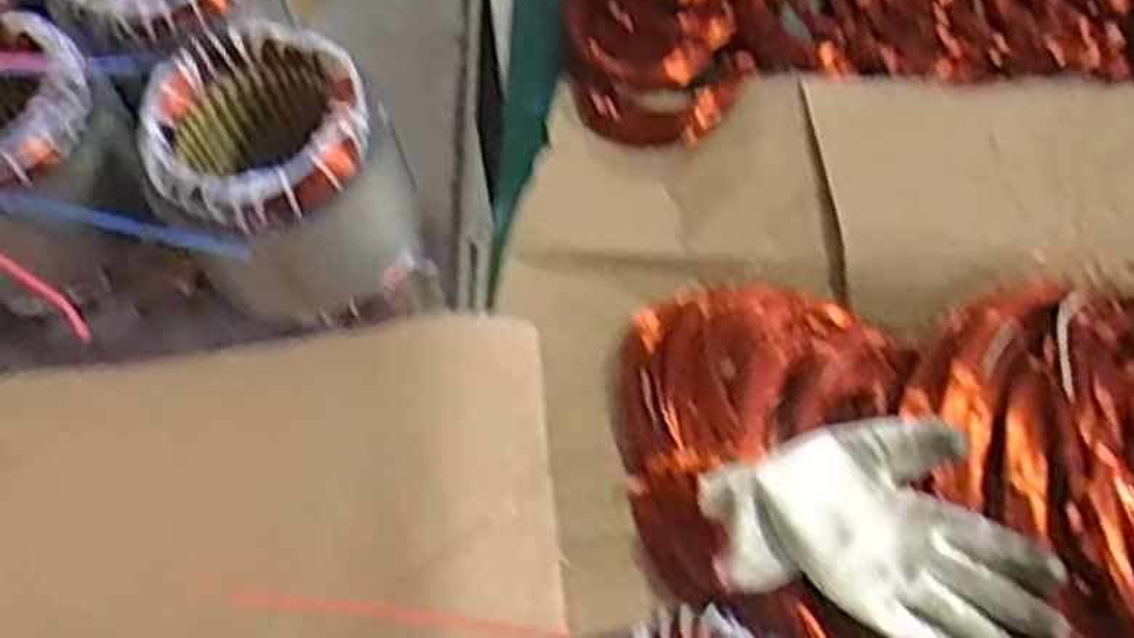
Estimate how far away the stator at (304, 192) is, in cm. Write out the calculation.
Edge pixels: (280, 23), (280, 325)
Real size ≈ 20.3 cm
Size in the image = 325 - 23 = 302 px
Focal length ≈ 1140 px
Distance from the camera = focal length * real size / size in the image = 1140 * 20.3 / 302 = 76.6 cm
